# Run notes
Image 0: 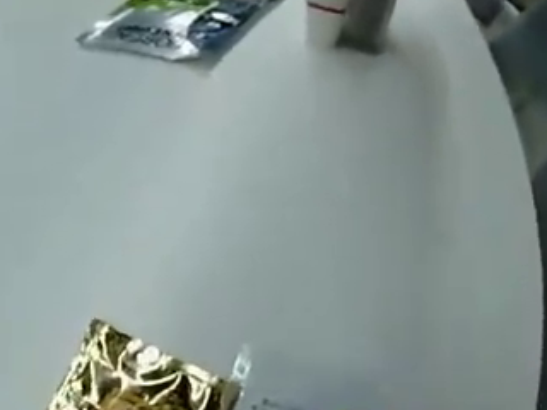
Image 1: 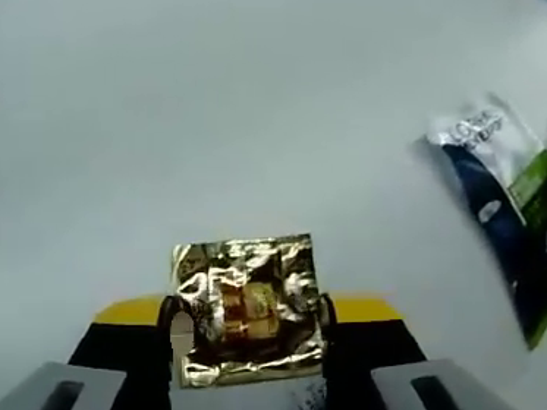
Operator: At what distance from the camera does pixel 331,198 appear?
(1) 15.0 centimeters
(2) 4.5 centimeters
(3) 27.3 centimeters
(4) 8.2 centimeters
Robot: (1)
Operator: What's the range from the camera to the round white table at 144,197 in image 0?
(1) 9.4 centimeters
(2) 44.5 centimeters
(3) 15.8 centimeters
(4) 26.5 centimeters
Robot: (3)
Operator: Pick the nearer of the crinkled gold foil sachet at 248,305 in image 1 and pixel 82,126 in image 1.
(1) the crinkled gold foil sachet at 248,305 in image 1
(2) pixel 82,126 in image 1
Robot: (1)
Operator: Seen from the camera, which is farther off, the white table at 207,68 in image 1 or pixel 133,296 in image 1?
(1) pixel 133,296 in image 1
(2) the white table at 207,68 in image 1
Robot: (2)
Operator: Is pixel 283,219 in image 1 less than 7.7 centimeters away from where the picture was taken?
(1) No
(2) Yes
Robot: (1)
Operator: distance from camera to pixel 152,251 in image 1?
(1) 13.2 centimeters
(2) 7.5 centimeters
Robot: (1)
